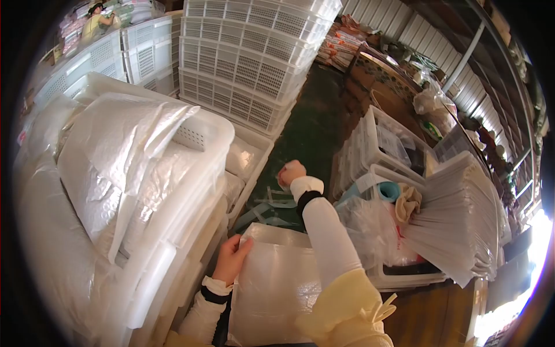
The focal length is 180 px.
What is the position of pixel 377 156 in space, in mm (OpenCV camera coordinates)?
(377, -84, 645)

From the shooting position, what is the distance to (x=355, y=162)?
816 millimetres

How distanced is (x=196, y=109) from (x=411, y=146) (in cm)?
95.1

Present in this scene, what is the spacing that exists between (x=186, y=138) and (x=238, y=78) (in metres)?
0.545

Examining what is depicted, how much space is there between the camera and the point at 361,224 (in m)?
0.409

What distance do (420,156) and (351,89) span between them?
1299 mm

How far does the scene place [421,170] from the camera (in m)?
0.704

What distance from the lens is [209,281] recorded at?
280 mm

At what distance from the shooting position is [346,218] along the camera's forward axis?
42.7cm

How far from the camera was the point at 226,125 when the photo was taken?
19.3 cm

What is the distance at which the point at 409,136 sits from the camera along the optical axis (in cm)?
80.4

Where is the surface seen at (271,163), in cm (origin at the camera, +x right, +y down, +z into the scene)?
(-8.4, -9.4, 118.5)

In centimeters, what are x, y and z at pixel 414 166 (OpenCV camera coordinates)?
(66.0, -5.4, 72.3)

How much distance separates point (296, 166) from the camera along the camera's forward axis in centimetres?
46.7

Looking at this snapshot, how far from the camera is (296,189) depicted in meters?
0.403

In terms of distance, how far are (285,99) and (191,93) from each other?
507 mm
